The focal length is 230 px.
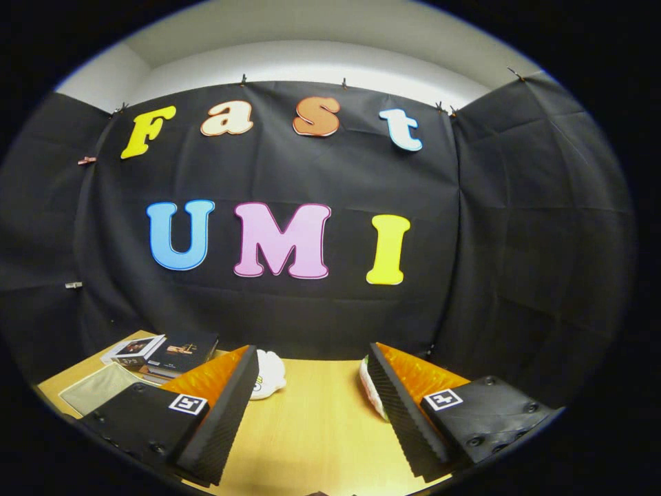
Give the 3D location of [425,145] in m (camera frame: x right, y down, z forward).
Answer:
(0.466, -0.572, 0.923)

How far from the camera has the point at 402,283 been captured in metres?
0.938

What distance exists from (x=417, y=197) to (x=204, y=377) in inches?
39.79

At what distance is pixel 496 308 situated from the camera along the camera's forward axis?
2.211ft

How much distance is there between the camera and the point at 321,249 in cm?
87.4

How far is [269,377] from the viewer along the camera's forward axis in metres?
0.496

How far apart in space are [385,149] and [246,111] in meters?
0.649

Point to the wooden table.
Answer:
[308, 427]

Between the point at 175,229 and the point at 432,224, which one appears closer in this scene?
the point at 175,229

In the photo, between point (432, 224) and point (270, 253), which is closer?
point (270, 253)

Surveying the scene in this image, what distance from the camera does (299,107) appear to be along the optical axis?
2.682ft

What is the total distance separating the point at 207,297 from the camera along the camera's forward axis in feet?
2.680

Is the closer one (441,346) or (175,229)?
(175,229)

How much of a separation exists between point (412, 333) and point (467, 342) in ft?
0.941

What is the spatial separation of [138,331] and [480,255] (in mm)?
1674

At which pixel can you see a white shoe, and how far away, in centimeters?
(268, 376), 49.7 centimeters

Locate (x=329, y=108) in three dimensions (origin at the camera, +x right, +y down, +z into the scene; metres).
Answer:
(0.009, -0.724, 0.839)

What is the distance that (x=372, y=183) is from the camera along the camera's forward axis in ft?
2.923

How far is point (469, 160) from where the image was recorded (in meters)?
0.866
